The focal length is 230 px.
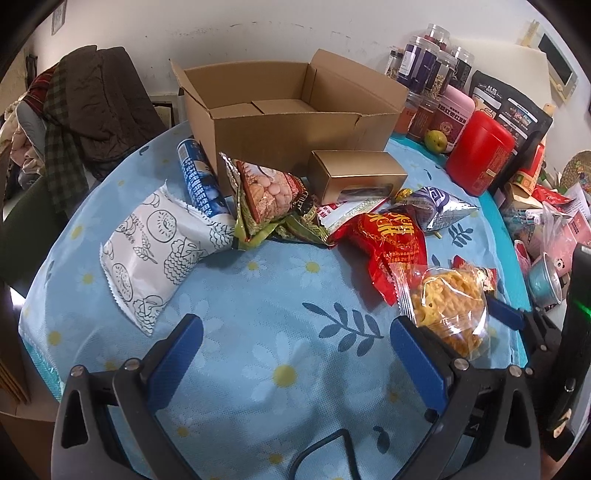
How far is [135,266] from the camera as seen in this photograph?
11.7 centimetres

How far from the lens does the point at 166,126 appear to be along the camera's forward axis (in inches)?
28.61

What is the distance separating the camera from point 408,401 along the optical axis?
128mm

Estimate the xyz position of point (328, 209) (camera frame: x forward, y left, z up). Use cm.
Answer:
(21.7, -3.3, 4.0)

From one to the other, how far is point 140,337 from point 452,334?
232 millimetres

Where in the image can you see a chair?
(29, 126)

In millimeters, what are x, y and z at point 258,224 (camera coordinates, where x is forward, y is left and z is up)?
(146, 24, 17)

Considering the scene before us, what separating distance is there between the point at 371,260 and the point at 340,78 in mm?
314

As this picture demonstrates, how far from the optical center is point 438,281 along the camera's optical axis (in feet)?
0.51

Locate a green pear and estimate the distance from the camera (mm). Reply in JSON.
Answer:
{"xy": [436, 140], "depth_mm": 364}

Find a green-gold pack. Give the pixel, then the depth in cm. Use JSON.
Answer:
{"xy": [266, 195], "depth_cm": 15.1}

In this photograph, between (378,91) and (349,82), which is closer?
(378,91)

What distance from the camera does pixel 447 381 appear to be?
0.06 metres

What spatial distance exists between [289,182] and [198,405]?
0.17 meters

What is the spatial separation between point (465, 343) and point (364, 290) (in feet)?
0.33

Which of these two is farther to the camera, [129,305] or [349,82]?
[349,82]

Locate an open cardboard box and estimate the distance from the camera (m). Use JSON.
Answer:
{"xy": [281, 122], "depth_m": 0.169}

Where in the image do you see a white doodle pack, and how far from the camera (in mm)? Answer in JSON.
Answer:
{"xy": [159, 254], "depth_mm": 124}

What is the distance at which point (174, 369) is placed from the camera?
2.97 inches

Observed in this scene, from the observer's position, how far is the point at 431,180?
1.024 feet

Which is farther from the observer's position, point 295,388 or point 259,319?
point 259,319

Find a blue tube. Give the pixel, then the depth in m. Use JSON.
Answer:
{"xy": [200, 181], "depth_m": 0.182}

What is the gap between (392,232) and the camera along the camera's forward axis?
0.17 metres
